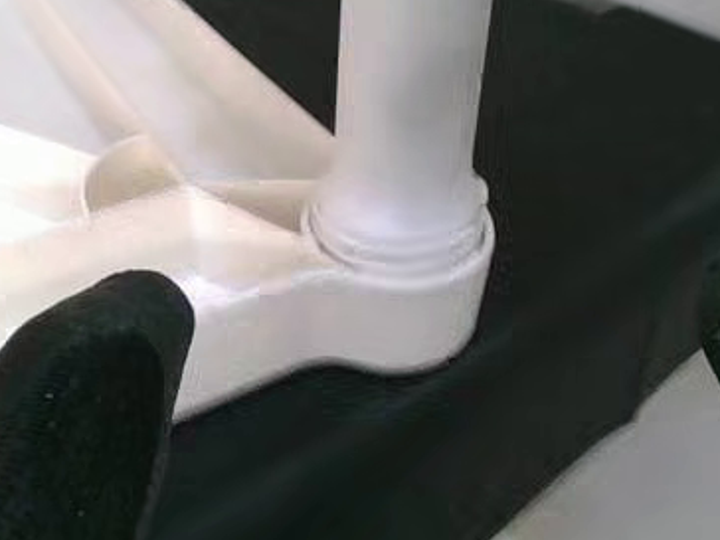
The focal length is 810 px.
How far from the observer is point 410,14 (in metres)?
0.188

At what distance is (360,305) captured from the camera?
0.729 feet

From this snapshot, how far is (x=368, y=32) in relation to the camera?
7.67 inches

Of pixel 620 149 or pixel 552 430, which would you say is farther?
pixel 620 149

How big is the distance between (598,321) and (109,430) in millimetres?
239

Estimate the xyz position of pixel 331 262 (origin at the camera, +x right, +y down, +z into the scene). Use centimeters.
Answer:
(-0.8, -0.2, 22.1)

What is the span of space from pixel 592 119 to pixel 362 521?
22.5cm

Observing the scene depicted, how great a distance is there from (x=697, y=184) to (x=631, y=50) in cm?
13.2

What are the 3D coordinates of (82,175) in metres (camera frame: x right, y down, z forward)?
(-0.087, -0.030, 0.254)

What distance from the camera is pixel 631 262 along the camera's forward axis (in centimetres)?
29.8

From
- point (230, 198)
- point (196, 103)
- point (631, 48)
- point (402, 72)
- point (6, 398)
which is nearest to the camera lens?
point (6, 398)

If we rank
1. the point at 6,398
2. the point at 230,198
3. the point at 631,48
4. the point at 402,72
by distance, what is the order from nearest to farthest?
the point at 6,398 → the point at 402,72 → the point at 230,198 → the point at 631,48

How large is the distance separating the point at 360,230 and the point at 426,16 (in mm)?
60

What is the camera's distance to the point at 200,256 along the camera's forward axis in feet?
0.839

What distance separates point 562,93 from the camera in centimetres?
39.0

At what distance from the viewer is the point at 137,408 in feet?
0.272

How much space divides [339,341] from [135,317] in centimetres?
14.8

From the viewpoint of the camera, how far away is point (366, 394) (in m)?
0.237

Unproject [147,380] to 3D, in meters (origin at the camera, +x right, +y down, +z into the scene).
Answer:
(-0.022, 0.011, 0.086)

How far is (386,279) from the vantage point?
219mm

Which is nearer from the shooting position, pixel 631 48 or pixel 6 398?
pixel 6 398

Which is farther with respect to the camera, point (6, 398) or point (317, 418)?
point (317, 418)

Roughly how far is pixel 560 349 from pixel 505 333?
0.028 metres
